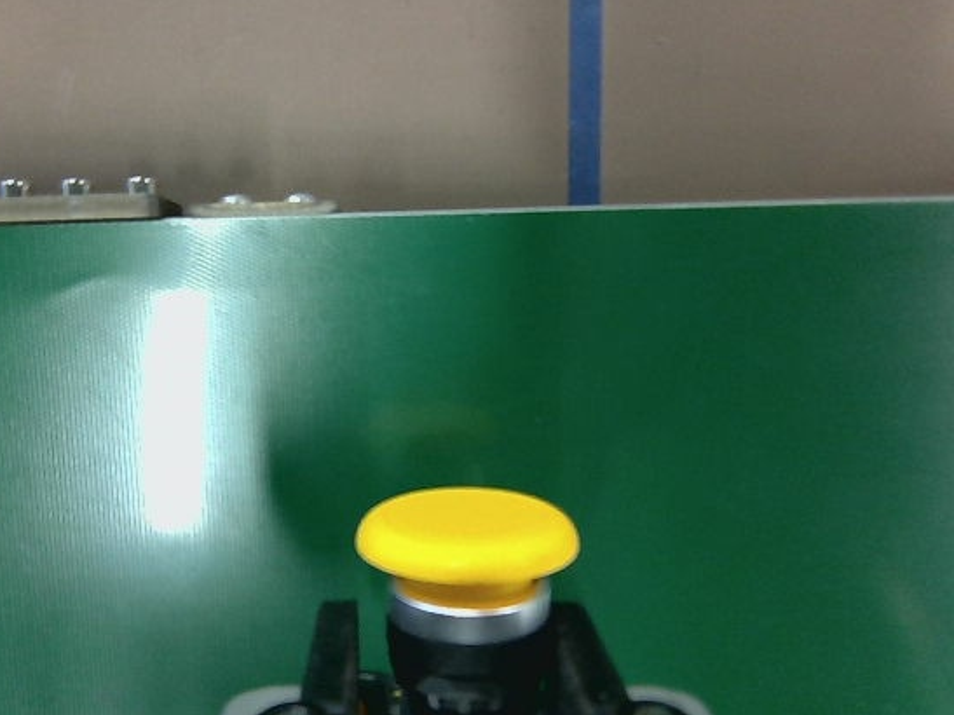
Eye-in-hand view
**Quick one: depth of the yellow-capped button?**
Approximately 14.2 cm

**teleop check: sideways distance from claw to the yellow-capped button?**
Left: 0.2 cm

**State the up/down offset of the yellow-capped button from the gripper's pointing line in the end effector's frame.**
Up: 2.6 cm

